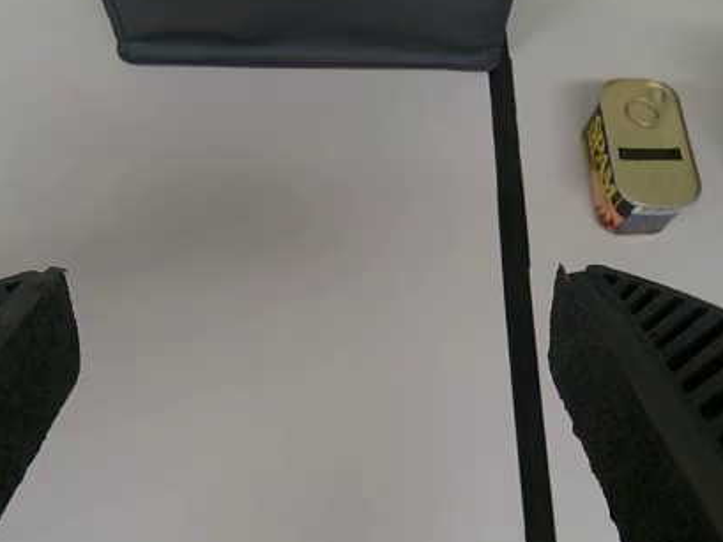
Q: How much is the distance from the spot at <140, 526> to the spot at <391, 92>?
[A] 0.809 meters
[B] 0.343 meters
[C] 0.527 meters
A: [B] 0.343 meters
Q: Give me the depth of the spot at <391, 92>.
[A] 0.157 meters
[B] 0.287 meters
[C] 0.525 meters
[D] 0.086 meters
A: [C] 0.525 meters
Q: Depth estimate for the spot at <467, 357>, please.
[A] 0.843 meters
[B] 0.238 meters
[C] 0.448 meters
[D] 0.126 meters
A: [C] 0.448 meters
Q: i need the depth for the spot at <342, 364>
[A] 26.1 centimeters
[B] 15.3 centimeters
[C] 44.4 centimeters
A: [C] 44.4 centimeters
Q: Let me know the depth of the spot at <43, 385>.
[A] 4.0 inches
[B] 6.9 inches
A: [A] 4.0 inches
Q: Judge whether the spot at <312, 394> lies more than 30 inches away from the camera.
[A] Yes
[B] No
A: [B] No
